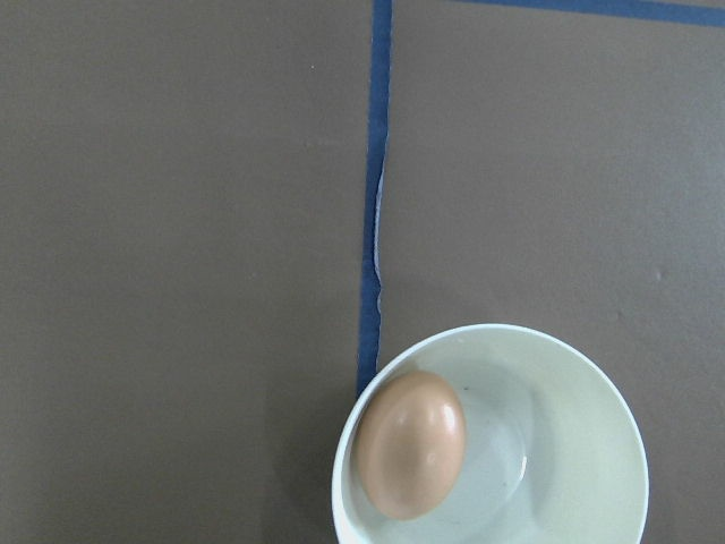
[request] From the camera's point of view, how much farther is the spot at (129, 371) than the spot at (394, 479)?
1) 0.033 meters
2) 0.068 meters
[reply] 1
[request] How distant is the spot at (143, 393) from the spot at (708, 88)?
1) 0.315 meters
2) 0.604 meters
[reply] 1
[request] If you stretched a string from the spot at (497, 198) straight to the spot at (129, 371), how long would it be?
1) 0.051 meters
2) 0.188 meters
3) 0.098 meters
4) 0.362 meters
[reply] 2
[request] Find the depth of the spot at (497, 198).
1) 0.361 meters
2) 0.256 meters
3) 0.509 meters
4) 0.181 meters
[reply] 2
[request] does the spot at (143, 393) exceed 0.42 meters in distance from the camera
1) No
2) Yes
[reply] 1
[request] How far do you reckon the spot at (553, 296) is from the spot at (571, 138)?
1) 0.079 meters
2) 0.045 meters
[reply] 1
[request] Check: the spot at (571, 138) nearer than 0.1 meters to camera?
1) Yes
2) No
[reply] 2
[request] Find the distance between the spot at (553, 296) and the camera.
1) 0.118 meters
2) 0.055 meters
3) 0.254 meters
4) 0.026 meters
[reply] 3
